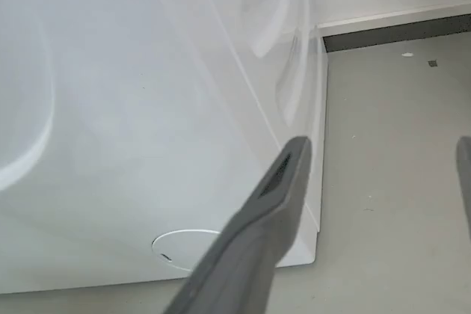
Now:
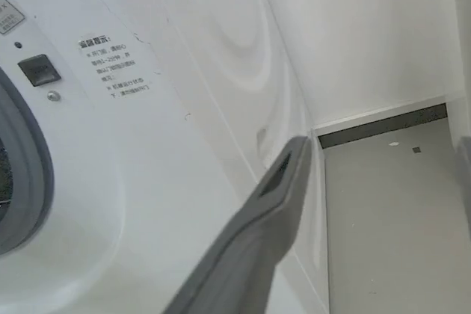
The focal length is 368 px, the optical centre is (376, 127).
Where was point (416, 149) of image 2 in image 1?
[432, 63]
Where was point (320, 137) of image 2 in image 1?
[325, 38]
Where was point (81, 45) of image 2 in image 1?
out of view
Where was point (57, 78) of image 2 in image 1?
out of view
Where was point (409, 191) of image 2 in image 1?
[420, 108]
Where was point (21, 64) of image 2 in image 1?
out of view
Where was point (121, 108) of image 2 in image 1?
out of view
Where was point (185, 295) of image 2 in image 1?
on the gripper
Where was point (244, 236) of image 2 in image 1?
on the gripper
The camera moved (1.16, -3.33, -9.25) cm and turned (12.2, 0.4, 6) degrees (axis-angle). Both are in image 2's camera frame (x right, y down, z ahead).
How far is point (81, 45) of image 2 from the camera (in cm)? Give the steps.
Same point in image 1: out of view, so can't triangulate
Depth ≈ 25.4 cm
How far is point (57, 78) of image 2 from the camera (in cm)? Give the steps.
Same point in image 1: out of view, so can't triangulate
Depth ≈ 28.1 cm
